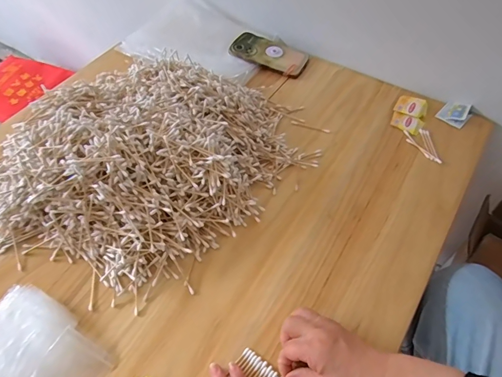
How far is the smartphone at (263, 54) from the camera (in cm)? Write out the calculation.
Edge pixels: (233, 41), (304, 66)
Physical size parallel to the image plane ~ 16.1 cm
Size in the image = sqrt((304 - 233)**2 + (66 - 41)**2) = 75 px
Focal length ~ 380 px
Depth = focal length * physical size / size in the image = 380 * 16.1 / 75 = 81.6 cm
